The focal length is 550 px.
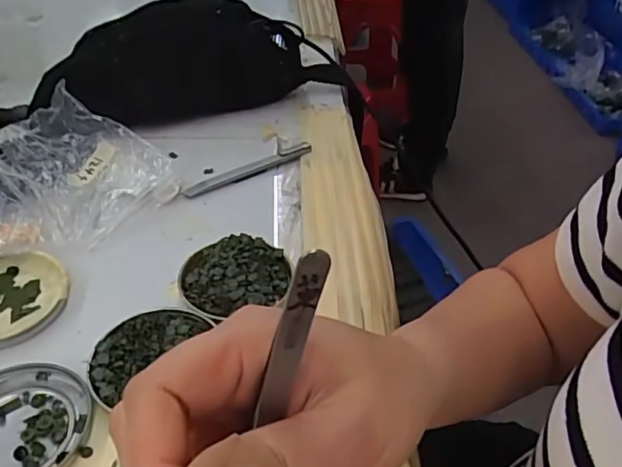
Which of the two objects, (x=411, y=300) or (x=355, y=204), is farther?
(x=411, y=300)

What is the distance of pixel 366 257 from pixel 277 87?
10.10 inches

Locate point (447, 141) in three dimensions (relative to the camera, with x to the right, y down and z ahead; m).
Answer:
(0.499, -0.335, 1.982)

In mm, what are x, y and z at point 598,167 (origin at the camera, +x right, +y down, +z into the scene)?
(1241, -285, 2325)

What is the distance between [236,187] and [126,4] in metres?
0.636

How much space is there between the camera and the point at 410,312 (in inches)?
44.41

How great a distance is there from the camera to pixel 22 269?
1.301 ft

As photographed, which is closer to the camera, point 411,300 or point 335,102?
point 335,102

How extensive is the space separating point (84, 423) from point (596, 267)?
29.5cm

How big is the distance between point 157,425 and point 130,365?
19.6cm

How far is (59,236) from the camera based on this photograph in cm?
41.2

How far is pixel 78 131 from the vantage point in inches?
18.60

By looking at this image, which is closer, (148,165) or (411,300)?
(148,165)

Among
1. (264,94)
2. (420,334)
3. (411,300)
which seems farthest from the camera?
(411,300)

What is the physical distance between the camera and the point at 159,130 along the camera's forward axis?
56.7cm

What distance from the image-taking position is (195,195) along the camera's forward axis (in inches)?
18.44

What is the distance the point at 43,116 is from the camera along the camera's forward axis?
474 millimetres

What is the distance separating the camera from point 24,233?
416 millimetres

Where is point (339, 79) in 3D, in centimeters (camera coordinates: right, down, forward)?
(3.3, -17.5, 62.3)

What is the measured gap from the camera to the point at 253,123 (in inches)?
22.58

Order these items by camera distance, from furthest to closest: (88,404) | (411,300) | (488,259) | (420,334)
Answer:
(488,259), (411,300), (88,404), (420,334)

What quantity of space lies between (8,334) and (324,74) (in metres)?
0.408

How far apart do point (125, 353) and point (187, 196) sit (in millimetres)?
167
